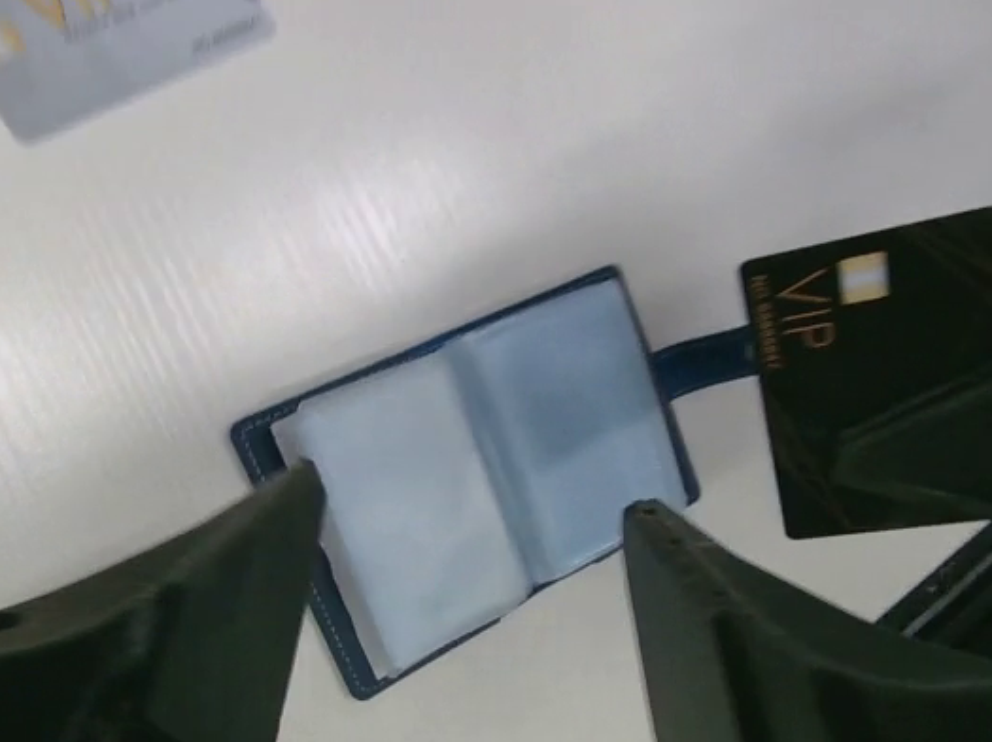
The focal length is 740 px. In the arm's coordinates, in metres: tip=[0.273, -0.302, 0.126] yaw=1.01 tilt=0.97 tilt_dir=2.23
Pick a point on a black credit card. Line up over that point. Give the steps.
Black credit card: at (873, 367)
Spot straight below the gripper: (341, 484)
Offset right in the image ≈ 0.096 m
Offset up in the image ≈ 0.032 m
Image right, in the arm's axes = (cos(yaw), sin(yaw)) = (cos(1.01), sin(1.01)) = (0.532, 0.847)
Image up, in the arm's axes = (-sin(yaw), cos(yaw)) = (-0.847, 0.532)
Move = offset right · image right + offset up · image up = 0.096 · (0.532, 0.847) + 0.032 · (-0.847, 0.532) = (0.024, 0.098) m
Goal = tip + move = (0.273, -0.302) + (0.024, 0.098) = (0.297, -0.204) m
Distance to move = √(0.024² + 0.098²) = 0.101 m
Lined up to begin with (within 0.02 m)? 0.101 ≥ 0.02, so no
